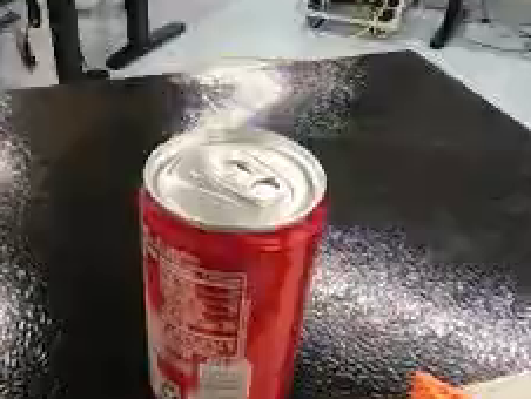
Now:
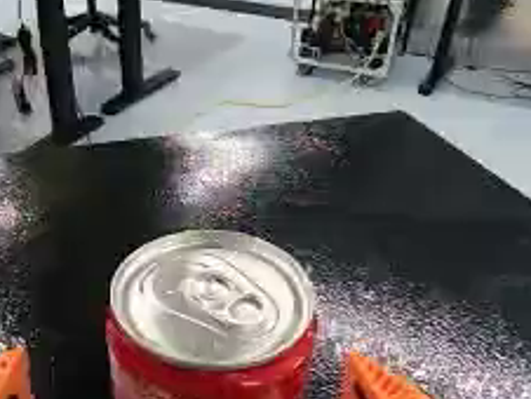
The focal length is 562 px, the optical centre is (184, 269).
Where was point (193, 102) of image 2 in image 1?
[199, 55]
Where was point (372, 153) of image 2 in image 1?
[382, 90]
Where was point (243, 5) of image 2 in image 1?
out of view
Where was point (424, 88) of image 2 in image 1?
[435, 41]
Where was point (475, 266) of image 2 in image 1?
[476, 192]
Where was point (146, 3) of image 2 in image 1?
out of view
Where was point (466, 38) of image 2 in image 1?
out of view
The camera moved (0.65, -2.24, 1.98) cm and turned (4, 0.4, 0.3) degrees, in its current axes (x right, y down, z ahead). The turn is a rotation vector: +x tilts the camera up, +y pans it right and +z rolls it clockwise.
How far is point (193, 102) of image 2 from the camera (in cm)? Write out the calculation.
Match in image 1: (199, 55)
Lens distortion: small
Without the rotation = (199, 55) rotated by (-4, -0.4, -0.3) degrees = (194, 99)
Disparity in y = 99 − 102 = -3 px, too small to triangulate
Estimated depth ≈ 258.0 cm
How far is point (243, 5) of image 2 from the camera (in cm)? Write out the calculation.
Match in image 1: out of view, so can't triangulate
Estimated depth ≈ 391.7 cm
